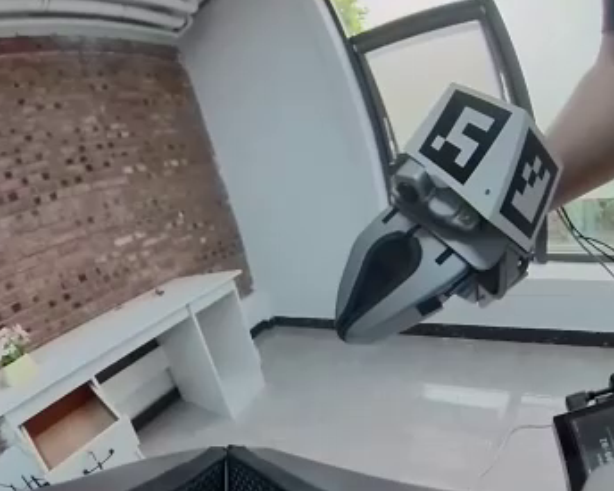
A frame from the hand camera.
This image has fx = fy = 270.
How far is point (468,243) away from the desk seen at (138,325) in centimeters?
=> 107.5 cm.
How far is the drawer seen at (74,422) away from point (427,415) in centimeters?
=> 152.7 cm.
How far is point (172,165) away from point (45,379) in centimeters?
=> 163.2 cm.
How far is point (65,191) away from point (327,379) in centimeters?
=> 186.3 cm.
